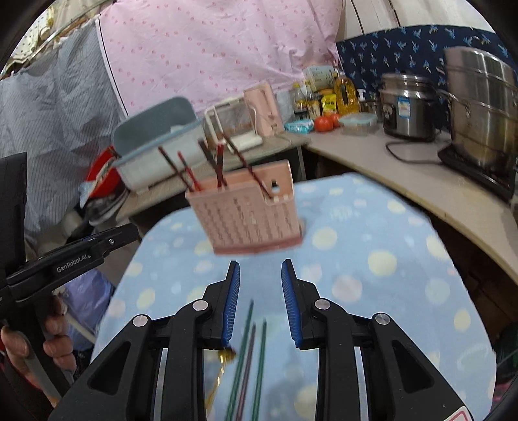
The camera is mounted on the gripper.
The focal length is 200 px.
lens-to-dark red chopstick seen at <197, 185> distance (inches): 14.8
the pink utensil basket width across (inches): 7.0
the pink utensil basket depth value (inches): 13.9
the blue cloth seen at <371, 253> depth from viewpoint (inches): 12.1
